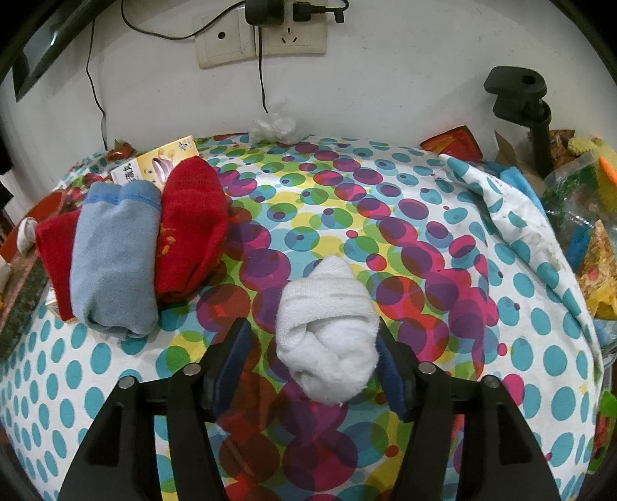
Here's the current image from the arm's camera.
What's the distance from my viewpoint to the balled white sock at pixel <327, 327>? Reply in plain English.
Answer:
It's roughly 9.0 cm from the lens.
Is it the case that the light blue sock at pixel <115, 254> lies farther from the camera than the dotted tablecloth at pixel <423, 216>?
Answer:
no
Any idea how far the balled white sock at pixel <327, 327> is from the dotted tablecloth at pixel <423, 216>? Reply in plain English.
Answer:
Somewhere around 14.3 cm.
